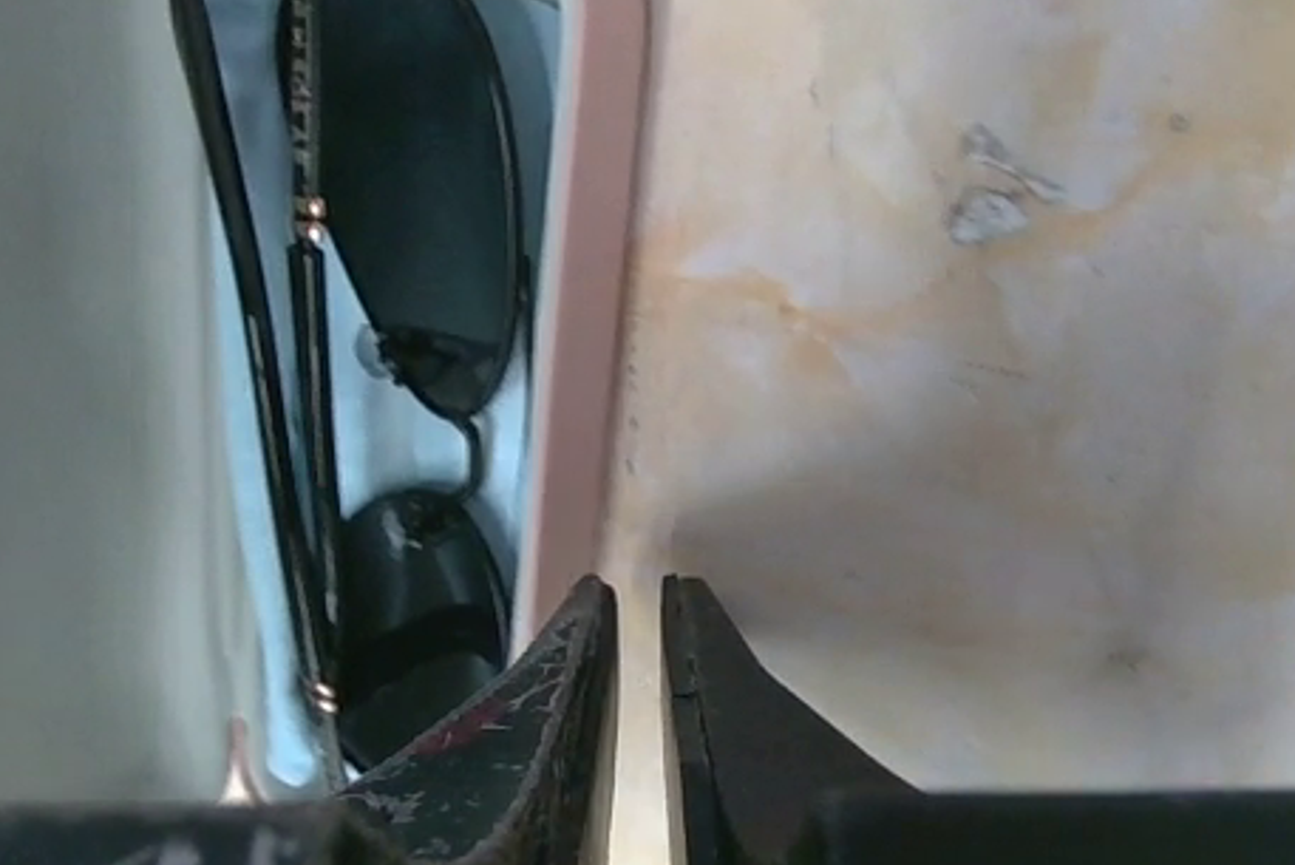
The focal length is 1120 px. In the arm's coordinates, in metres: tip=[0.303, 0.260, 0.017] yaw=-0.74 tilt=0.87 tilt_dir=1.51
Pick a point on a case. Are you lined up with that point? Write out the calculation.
Case: pixel (29, 614)
Spot straight below the gripper: (672, 584)
Gap right in the image ≈ -0.087 m
Gap up in the image ≈ -0.012 m
Image right, in the arm's axes = (cos(yaw), sin(yaw)) = (cos(-0.74), sin(-0.74)) = (0.738, -0.674)
Image up, in the arm's axes = (-sin(yaw), cos(yaw)) = (0.674, 0.738)
Move = gap right · image right + gap up · image up = -0.087 · (0.738, -0.674) + (-0.012) · (0.674, 0.738) = (-0.072, 0.050) m
Goal = tip + move = (0.303, 0.260) + (-0.072, 0.050) = (0.231, 0.310) m
Length of the move = √((-0.072)² + 0.050²) = 0.088 m
Lined up (within 0.02 m)? 0.088 ≥ 0.02, so no
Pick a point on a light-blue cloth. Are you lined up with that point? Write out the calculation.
Light-blue cloth: pixel (395, 443)
Spot straight below the gripper: (672, 584)
Gap right in the image ≈ -0.040 m
Gap up in the image ≈ 0.016 m
Image right, in the arm's axes = (cos(yaw), sin(yaw)) = (cos(-0.74), sin(-0.74)) = (0.738, -0.674)
Image up, in the arm's axes = (-sin(yaw), cos(yaw)) = (0.674, 0.738)
Move = gap right · image right + gap up · image up = -0.040 · (0.738, -0.674) + 0.016 · (0.674, 0.738) = (-0.019, 0.039) m
Goal = tip + move = (0.303, 0.260) + (-0.019, 0.039) = (0.284, 0.299) m
Length of the move = √((-0.019)² + 0.039²) = 0.043 m
Lined up (within 0.02 m)? 0.043 ≥ 0.02, so no
